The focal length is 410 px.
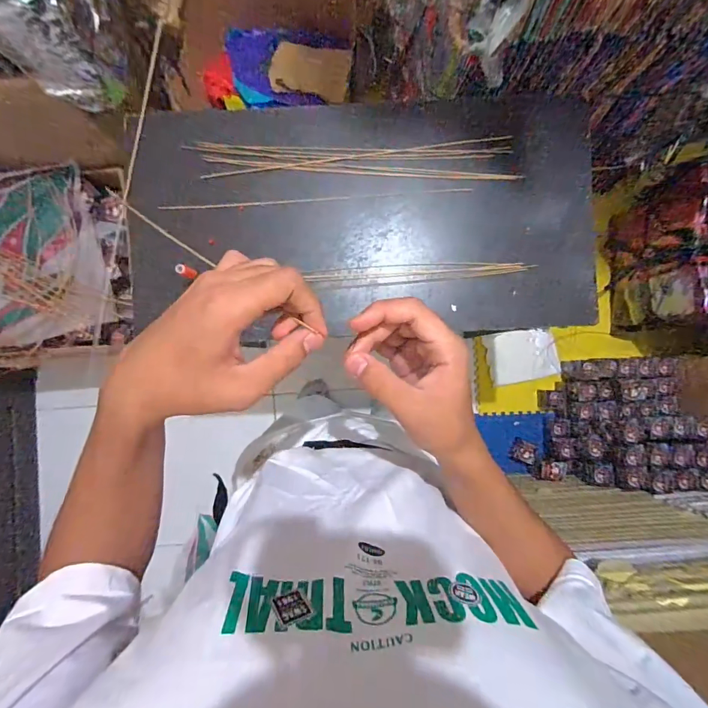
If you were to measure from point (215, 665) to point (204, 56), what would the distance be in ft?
4.749

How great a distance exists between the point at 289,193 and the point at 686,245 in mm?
1107

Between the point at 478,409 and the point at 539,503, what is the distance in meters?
0.355

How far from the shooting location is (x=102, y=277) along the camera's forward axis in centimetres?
102.0

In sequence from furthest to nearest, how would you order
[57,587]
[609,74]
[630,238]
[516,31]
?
[630,238]
[609,74]
[516,31]
[57,587]

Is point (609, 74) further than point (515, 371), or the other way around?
point (515, 371)

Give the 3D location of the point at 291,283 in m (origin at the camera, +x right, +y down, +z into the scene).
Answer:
(-0.039, -0.043, 0.249)

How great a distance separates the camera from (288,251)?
0.713 metres

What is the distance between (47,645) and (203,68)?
4.582 feet

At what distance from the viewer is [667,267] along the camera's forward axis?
3.649 ft

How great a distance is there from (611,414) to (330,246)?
1.050m

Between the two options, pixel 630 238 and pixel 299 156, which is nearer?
pixel 299 156

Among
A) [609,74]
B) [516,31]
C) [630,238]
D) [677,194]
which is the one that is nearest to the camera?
[516,31]

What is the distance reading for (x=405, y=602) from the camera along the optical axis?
0.248 metres

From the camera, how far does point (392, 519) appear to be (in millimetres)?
322

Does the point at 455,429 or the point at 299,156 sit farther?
the point at 299,156

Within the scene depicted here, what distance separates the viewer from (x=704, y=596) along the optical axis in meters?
0.672

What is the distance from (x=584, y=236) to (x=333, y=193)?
0.431 m

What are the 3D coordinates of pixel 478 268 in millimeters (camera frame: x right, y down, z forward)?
(211, -145, 688)

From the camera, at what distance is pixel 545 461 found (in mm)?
1305

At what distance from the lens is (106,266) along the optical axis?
102.3cm

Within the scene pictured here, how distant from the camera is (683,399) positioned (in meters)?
1.232

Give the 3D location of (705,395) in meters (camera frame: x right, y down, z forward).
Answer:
(1.009, 0.118, 1.166)
